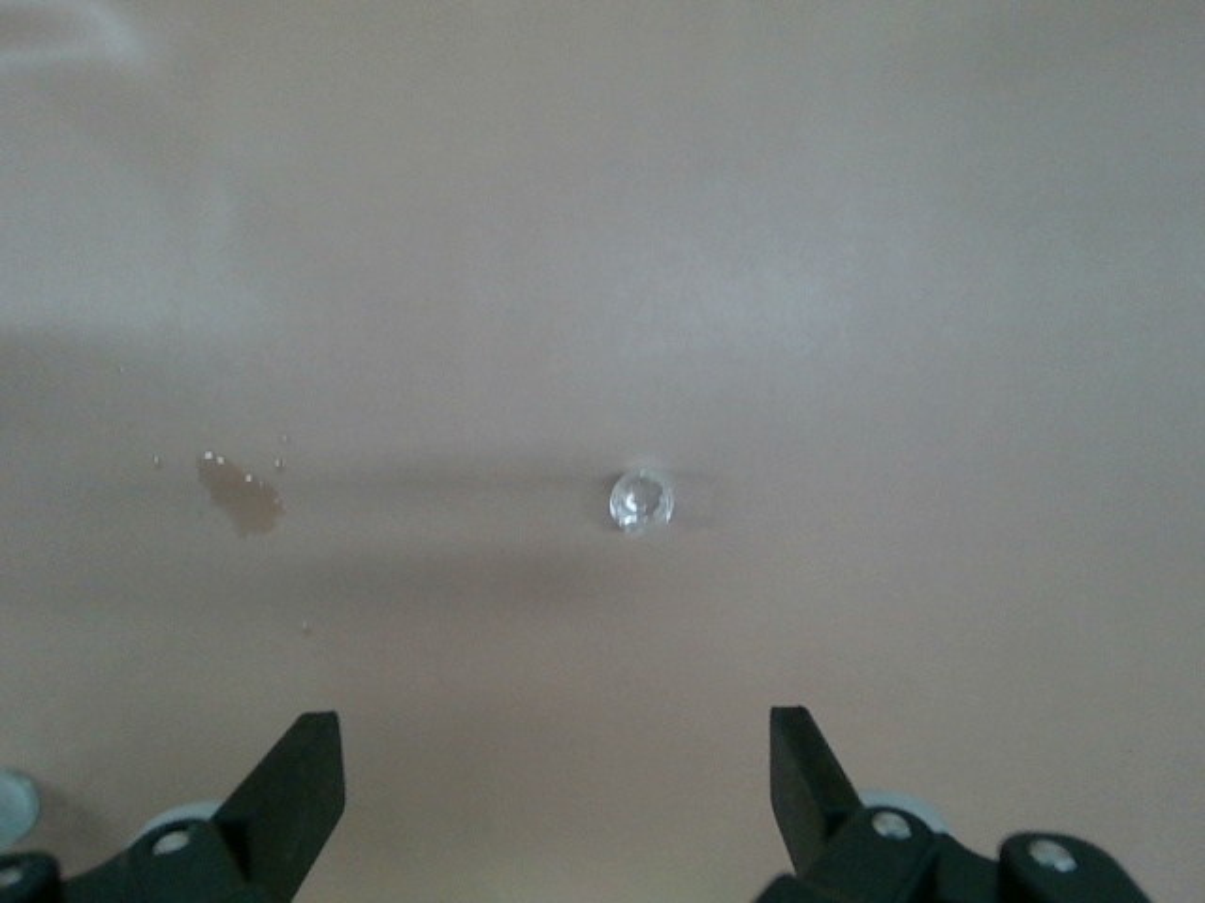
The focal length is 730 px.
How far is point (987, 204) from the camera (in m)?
0.601
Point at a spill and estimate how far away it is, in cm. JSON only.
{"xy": [249, 499], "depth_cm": 65.8}
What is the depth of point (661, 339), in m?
0.626
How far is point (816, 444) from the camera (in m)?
0.633
